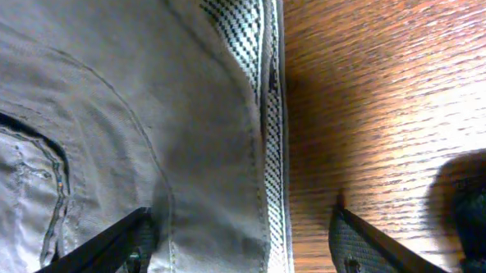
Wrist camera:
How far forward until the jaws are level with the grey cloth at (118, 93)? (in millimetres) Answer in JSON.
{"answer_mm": 24}
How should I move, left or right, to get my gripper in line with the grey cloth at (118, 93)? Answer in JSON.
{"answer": "left"}
